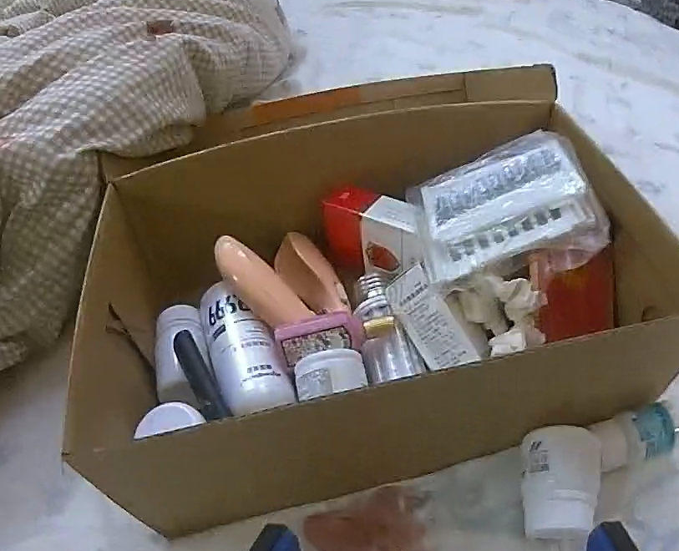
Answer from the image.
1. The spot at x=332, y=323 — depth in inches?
10.2 in.
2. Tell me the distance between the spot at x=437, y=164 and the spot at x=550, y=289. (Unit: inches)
4.7 in.
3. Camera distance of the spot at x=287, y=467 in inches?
7.7 in.
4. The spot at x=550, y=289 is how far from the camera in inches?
9.7 in.
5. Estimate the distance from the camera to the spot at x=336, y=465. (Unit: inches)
8.1 in.
